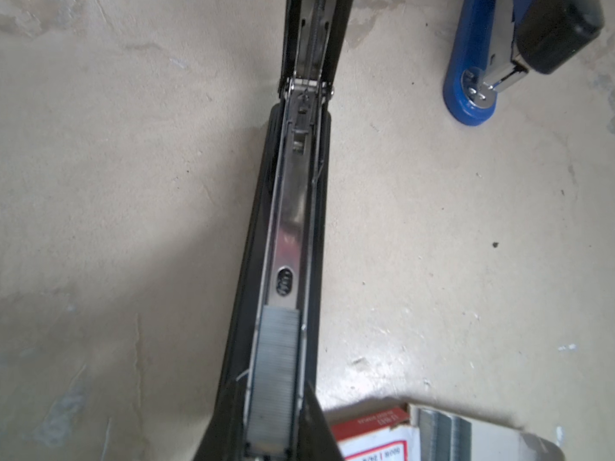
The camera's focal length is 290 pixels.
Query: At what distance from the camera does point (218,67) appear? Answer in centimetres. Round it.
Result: ~15 centimetres
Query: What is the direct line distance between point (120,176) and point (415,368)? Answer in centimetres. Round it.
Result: ~18 centimetres
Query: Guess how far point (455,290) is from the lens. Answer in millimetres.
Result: ~186 millimetres
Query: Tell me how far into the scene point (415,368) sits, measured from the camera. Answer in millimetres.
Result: ~166 millimetres
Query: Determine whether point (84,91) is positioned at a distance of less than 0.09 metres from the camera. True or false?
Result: false
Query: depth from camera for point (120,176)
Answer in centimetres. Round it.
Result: ~13 centimetres
